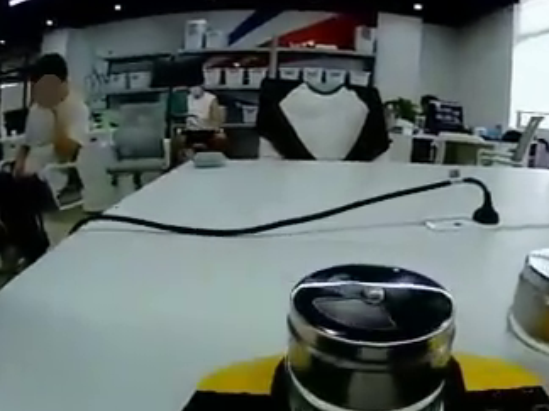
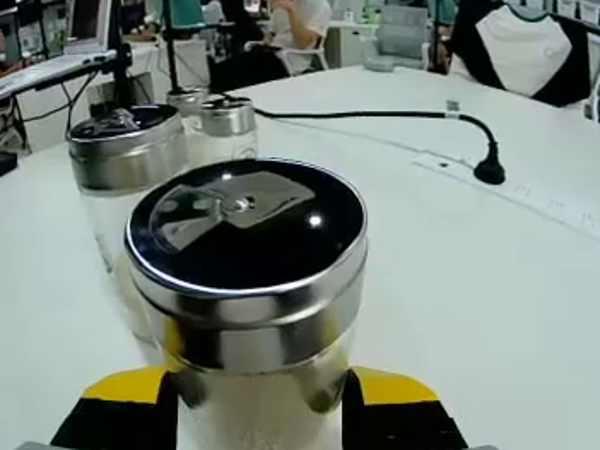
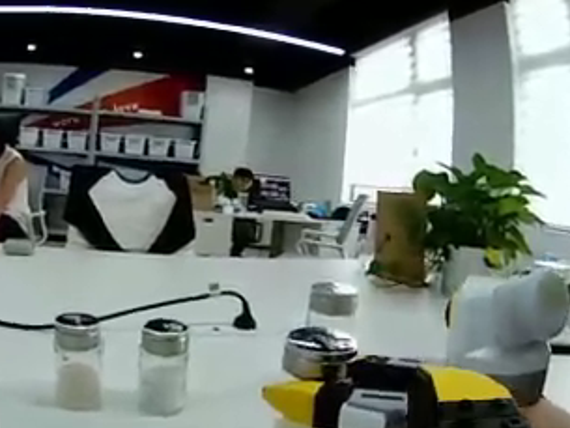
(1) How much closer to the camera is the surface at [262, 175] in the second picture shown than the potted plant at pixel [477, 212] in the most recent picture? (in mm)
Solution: 783 millimetres.
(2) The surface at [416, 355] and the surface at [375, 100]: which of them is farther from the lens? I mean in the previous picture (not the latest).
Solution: The surface at [375, 100].
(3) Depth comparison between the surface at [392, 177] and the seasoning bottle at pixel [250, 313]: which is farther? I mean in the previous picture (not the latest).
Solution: The surface at [392, 177].
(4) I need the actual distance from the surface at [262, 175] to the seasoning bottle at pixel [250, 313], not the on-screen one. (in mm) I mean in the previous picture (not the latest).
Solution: 41 millimetres.
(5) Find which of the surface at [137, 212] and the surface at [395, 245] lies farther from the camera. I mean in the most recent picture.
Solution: The surface at [137, 212].
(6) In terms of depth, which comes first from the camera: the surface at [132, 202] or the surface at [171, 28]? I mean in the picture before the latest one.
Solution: The surface at [132, 202].
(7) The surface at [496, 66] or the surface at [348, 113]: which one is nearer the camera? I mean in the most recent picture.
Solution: The surface at [496, 66].
